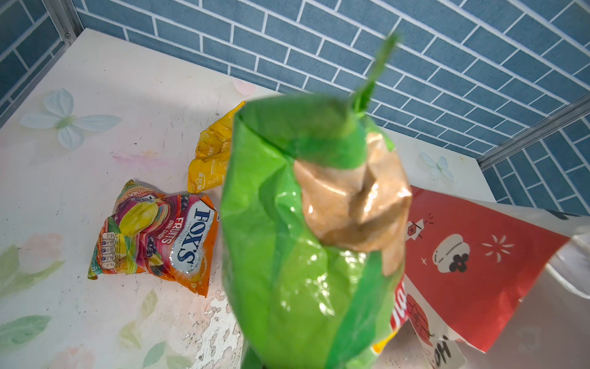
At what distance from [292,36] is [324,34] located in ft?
0.216

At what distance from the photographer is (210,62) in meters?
0.482

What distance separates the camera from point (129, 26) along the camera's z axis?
42.6 cm

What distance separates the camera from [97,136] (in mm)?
328

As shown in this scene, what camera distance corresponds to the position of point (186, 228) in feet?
0.864

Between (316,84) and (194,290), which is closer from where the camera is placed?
(194,290)

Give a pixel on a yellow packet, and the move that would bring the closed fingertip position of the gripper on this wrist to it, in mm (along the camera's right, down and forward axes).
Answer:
[212,160], offset (-115, -110, 226)

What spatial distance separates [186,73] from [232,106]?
4.54 inches

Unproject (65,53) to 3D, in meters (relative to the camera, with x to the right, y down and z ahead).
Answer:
(-0.400, -0.252, 0.375)

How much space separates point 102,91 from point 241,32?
0.916 ft

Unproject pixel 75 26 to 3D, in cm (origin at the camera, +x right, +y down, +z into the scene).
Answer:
(-42.2, -32.9, 41.6)

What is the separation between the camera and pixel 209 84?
447 mm

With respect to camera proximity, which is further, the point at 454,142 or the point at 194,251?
the point at 454,142

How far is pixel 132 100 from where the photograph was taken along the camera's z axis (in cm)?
37.4

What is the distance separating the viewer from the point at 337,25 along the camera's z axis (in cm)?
41.5

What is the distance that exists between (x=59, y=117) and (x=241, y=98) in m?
0.300

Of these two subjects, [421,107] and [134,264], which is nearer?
[134,264]

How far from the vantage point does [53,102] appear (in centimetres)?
33.0
